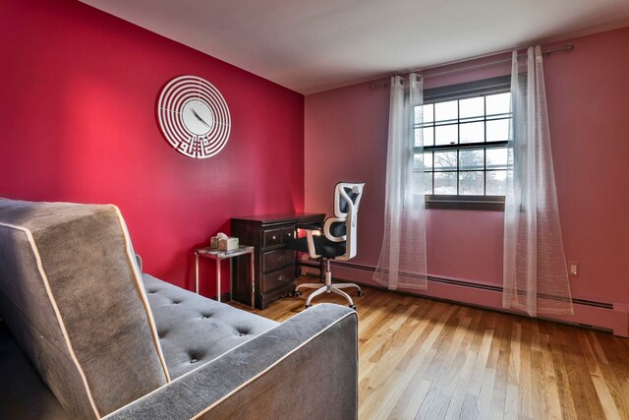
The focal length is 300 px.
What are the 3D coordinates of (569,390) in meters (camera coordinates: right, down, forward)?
(1.44, 1.02, 1.70)

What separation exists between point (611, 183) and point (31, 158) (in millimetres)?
4171

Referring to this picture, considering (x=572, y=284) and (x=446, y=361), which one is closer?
(x=446, y=361)

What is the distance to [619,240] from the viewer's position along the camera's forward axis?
2398mm

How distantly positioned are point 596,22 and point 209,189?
3415 millimetres

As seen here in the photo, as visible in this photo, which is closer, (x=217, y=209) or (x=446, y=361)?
(x=446, y=361)

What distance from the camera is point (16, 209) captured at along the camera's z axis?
2.26 feet

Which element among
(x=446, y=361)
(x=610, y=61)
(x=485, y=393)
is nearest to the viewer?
(x=485, y=393)

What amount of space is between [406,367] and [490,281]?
149cm

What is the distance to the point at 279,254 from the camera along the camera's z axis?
10.0 ft

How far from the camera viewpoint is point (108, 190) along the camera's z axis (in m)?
2.22

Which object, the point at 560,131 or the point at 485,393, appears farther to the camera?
the point at 560,131

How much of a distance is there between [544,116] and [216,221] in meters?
3.07

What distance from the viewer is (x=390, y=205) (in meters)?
3.23

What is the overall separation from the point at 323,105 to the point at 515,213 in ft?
8.17

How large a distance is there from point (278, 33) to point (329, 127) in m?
1.52

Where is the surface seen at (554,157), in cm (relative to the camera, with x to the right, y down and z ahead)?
(206, -45, 259)

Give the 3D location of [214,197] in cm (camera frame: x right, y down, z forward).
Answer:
(-97, -12, 295)

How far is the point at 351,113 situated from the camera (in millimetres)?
3678

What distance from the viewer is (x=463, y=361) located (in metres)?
2.01

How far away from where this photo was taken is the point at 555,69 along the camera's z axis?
2.58 metres

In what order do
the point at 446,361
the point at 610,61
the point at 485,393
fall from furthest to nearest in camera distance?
the point at 610,61 > the point at 446,361 > the point at 485,393

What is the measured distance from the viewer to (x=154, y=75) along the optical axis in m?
2.46
